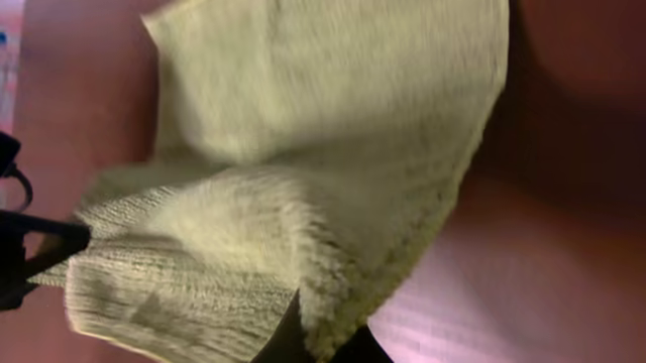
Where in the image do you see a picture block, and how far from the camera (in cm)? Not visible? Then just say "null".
null
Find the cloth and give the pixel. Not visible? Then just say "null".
(302, 131)
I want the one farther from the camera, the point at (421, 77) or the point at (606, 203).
the point at (421, 77)
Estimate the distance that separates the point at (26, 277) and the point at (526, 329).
about 28.9 centimeters
